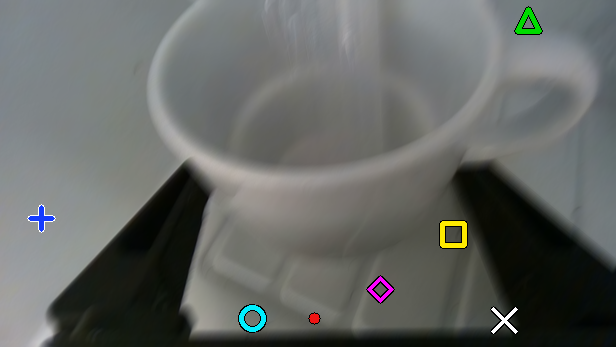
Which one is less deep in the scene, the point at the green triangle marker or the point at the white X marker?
point at the white X marker
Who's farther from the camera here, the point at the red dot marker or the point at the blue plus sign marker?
point at the blue plus sign marker
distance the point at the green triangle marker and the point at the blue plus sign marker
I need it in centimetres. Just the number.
25.4
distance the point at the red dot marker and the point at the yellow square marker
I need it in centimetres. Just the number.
6.7
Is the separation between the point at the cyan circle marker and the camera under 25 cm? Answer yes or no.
yes
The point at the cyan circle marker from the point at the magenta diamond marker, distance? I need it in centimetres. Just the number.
5.3
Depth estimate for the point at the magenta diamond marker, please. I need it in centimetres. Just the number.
12.4
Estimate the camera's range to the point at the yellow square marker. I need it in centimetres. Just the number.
13.0
